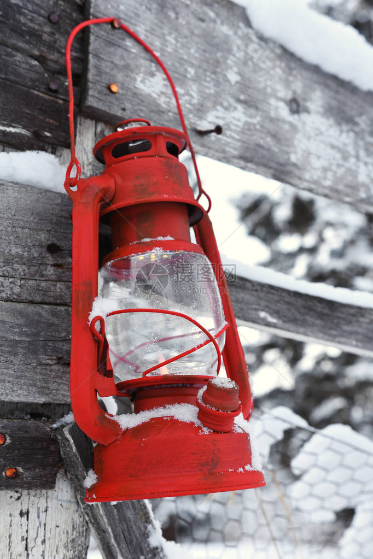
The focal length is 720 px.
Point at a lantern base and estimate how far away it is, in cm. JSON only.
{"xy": [173, 462], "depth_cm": 46.2}
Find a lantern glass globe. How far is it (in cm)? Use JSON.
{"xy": [162, 329], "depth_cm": 52.2}
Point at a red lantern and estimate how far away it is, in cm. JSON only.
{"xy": [152, 323], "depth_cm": 52.1}
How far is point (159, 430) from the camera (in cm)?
47.3
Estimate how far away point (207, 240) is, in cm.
57.7
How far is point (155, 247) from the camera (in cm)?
50.6
